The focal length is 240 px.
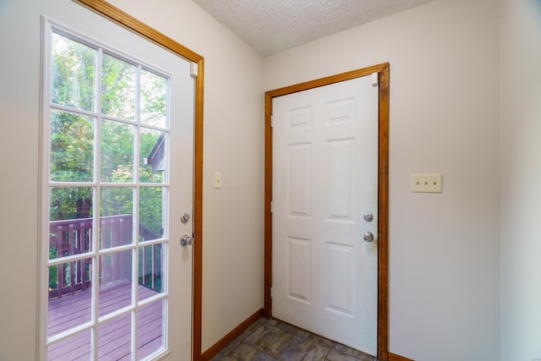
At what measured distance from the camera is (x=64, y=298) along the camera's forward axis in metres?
1.00

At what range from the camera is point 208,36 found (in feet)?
5.39

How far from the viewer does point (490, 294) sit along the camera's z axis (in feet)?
4.37

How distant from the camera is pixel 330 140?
71.5 inches

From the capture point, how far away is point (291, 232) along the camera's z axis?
2.00 meters

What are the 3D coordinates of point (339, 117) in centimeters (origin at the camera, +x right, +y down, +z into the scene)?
(51, -47, 178)

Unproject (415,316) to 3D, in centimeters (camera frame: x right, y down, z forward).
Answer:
(92, 86, 151)

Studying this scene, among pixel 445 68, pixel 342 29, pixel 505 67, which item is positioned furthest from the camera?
pixel 342 29

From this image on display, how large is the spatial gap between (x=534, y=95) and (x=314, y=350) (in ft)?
6.09

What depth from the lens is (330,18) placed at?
1.65 metres

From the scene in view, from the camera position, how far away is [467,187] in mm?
1391

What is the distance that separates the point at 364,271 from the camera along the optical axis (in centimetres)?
168

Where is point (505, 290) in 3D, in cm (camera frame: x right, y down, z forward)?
(122, 57, 125)

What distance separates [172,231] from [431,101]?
1.76 m

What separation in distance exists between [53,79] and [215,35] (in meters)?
1.08

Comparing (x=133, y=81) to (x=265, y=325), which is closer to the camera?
(x=133, y=81)

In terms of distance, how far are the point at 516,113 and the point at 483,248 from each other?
74cm

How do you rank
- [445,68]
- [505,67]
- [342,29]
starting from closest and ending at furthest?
1. [505,67]
2. [445,68]
3. [342,29]

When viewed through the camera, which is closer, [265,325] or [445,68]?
[445,68]

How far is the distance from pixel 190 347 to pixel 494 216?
1.94 m

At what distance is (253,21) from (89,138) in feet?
4.36

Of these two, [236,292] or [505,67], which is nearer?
[505,67]

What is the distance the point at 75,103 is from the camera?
1.02 meters
